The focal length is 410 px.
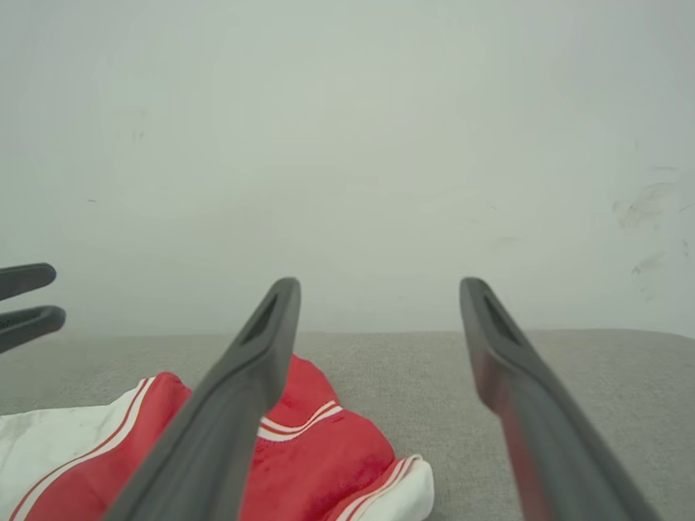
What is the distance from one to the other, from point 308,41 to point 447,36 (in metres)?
0.19

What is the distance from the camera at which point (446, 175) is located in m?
0.58

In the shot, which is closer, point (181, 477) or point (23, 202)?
point (181, 477)

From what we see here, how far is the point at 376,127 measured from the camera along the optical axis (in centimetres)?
57.3

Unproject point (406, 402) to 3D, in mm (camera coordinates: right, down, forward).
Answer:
(53, 126, 352)

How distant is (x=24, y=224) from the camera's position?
707 mm

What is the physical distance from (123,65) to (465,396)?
63.6 cm

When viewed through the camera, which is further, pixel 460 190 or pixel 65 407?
pixel 460 190

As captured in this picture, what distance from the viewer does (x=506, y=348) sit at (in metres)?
0.08

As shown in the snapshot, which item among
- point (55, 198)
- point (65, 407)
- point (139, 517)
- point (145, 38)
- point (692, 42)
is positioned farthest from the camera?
point (55, 198)

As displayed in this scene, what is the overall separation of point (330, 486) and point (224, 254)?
1.629ft

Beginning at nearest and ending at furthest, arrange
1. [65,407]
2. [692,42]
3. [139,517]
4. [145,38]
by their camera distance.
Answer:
1. [139,517]
2. [65,407]
3. [692,42]
4. [145,38]

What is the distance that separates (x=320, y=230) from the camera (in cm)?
63.2

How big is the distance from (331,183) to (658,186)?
1.545 feet

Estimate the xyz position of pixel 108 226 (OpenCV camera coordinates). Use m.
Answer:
(-0.387, -0.055, 0.684)

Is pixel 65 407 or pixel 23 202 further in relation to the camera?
pixel 23 202

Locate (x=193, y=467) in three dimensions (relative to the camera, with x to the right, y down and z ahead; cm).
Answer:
(-2.4, 3.2, 6.4)

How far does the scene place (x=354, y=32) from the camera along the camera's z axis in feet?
1.77

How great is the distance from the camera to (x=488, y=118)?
548 millimetres

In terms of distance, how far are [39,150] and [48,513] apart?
60.4cm

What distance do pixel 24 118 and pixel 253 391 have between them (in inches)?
30.80

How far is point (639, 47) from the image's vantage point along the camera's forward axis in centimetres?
49.4

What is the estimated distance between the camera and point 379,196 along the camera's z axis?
0.60m
